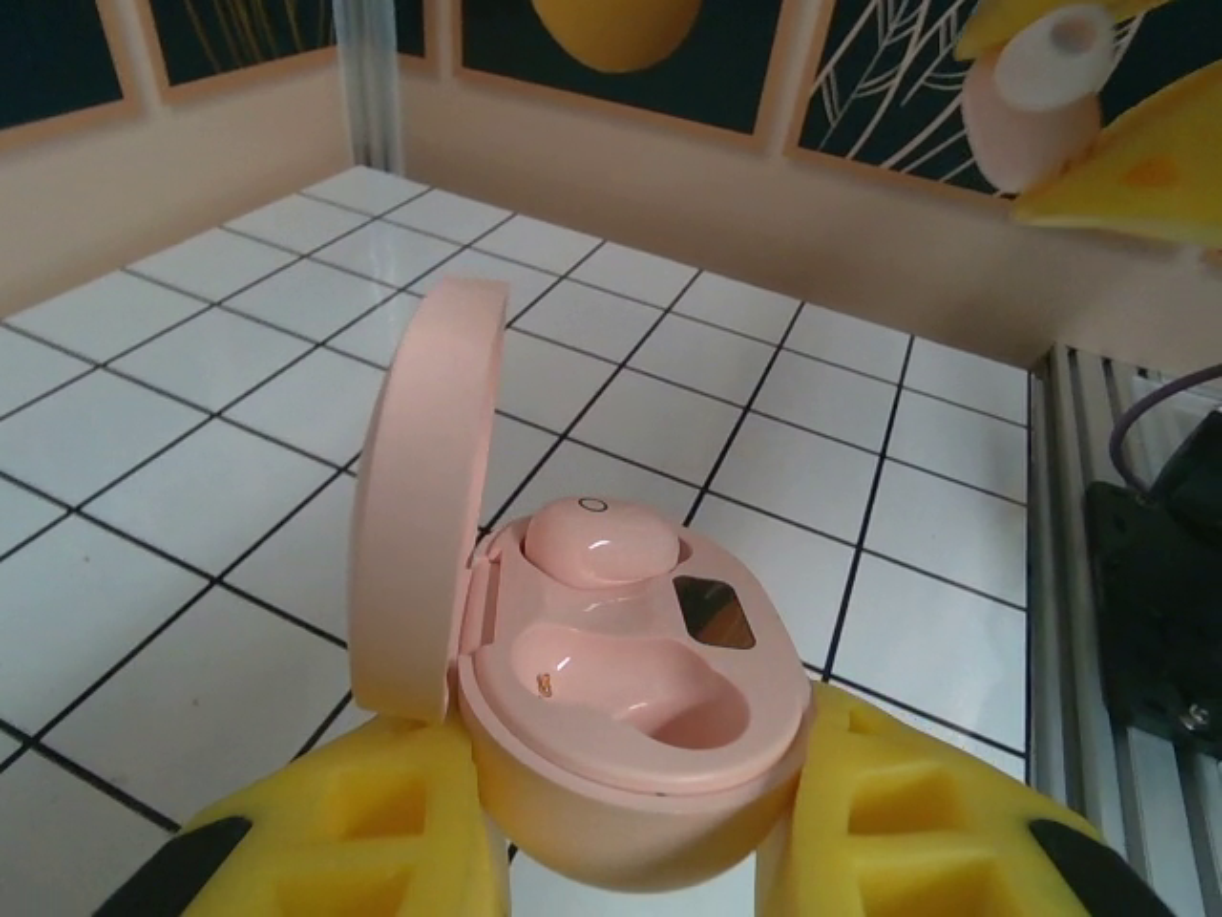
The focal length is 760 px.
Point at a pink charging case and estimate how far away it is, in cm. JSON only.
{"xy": [617, 663], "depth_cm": 8.5}
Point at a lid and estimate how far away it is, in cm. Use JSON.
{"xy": [430, 425], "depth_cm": 6.7}
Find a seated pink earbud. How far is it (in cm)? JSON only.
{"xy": [592, 543], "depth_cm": 9.7}
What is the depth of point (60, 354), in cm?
50.9
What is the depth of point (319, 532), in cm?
41.7
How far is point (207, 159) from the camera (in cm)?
65.9
